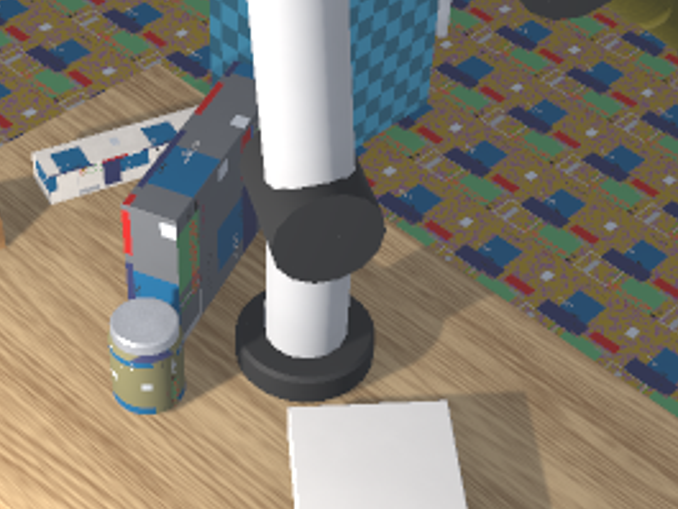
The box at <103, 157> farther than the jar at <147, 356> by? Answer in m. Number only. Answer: 0.25
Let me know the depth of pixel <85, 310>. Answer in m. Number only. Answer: 1.45
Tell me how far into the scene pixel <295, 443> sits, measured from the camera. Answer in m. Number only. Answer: 1.30
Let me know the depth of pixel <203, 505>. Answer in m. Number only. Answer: 1.29
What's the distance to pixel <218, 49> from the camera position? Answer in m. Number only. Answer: 2.81
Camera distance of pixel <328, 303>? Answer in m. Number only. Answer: 1.33
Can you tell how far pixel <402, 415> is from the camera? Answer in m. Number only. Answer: 1.33
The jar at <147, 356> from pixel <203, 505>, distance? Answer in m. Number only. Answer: 0.14
